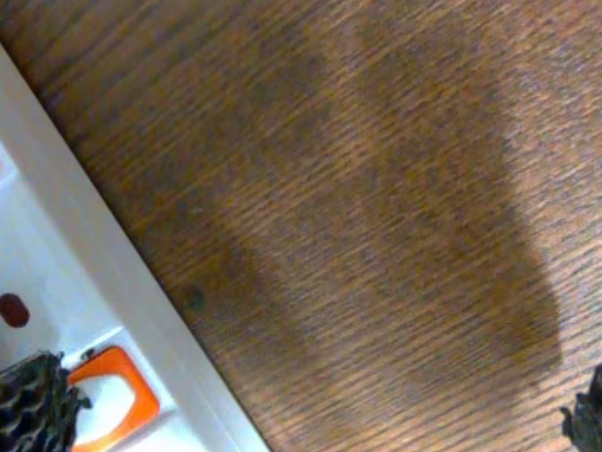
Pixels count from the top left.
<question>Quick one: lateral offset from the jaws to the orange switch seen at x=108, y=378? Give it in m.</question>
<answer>Close to 0.041 m left.</answer>
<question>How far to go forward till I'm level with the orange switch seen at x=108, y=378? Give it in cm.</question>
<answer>Something like 0.5 cm.</answer>
